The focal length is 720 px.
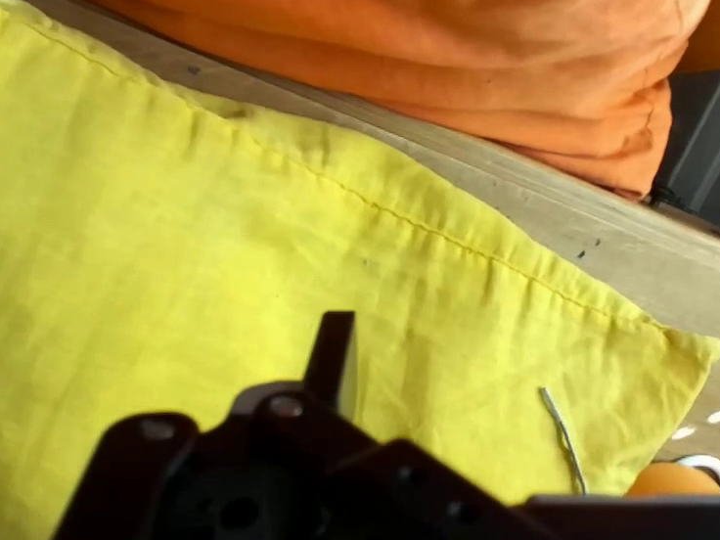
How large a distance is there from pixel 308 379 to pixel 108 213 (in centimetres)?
18.4

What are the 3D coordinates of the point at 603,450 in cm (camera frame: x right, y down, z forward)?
(13.3, 9.9, 38.5)

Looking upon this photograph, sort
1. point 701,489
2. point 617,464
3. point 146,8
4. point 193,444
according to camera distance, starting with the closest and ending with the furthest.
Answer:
point 193,444 → point 146,8 → point 617,464 → point 701,489

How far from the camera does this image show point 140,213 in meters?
0.29

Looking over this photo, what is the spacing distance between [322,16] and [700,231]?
0.884 ft

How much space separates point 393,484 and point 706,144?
3.880 feet

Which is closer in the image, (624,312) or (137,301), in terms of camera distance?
(137,301)

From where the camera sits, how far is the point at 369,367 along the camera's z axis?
355 millimetres

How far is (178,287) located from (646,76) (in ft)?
0.87

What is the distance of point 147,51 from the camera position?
0.35 m

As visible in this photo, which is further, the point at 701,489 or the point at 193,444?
the point at 701,489

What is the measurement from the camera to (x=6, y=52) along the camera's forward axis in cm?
26.9

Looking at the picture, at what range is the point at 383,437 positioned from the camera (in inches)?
13.76

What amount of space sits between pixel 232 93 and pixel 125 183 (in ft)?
0.30

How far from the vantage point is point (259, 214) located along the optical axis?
323mm

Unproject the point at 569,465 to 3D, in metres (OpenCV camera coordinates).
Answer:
(0.112, 0.104, 0.378)

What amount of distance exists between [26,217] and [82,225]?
19 millimetres

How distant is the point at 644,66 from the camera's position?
345 mm

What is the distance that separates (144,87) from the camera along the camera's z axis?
29.8cm

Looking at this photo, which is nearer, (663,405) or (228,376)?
(228,376)

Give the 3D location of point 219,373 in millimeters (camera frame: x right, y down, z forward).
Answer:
(-59, 44, 311)

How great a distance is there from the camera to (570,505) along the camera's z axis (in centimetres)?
9.5

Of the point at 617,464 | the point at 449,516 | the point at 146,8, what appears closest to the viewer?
the point at 449,516
